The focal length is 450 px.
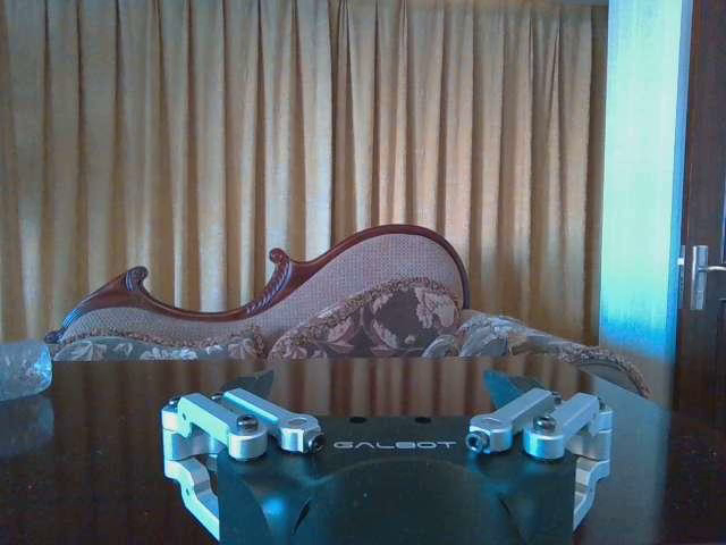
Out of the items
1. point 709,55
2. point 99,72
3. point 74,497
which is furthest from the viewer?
point 99,72

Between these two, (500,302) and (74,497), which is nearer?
(74,497)

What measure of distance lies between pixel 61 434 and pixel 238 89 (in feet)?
7.261

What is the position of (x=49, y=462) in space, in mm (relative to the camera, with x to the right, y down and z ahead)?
(-246, 149, 348)

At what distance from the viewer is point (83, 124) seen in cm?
221.0

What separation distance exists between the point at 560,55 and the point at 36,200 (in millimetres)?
2918

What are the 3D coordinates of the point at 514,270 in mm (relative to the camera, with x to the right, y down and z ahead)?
(885, -22, 2527)

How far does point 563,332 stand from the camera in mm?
2539

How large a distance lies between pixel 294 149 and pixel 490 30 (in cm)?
128.4

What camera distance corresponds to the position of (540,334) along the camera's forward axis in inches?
50.63

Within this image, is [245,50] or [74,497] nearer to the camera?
[74,497]

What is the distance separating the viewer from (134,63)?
222.2 centimetres

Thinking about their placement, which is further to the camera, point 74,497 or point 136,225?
point 136,225

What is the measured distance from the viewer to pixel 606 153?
2.111 metres

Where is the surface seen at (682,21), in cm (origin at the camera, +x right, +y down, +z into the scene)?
(120.6, -94.7, 165.0)

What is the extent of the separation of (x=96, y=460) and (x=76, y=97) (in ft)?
7.988

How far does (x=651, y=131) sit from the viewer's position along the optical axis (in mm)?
1798

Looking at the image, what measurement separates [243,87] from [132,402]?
2.149 metres

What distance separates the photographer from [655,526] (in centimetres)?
28.0

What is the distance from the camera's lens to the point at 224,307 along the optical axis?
7.608 ft

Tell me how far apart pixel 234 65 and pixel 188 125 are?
1.277ft

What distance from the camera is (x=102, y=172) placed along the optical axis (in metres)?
2.233

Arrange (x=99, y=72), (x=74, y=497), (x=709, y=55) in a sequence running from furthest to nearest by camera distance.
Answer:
(x=99, y=72), (x=709, y=55), (x=74, y=497)
